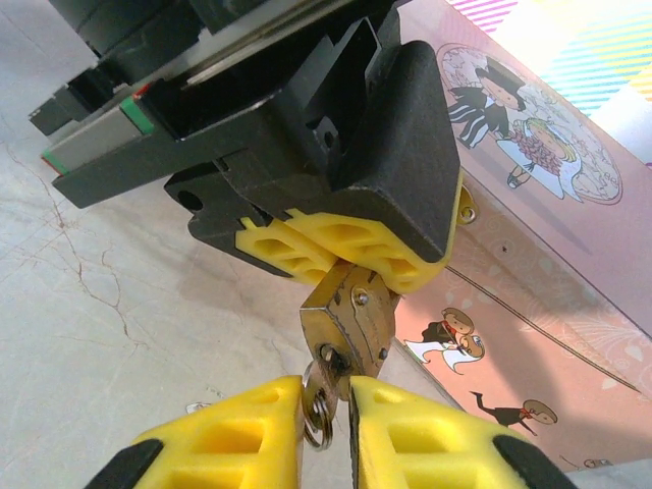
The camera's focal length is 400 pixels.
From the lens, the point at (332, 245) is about 91 mm away.
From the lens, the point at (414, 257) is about 92 mm away.
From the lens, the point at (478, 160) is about 147 mm away.
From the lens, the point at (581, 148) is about 209 mm away.
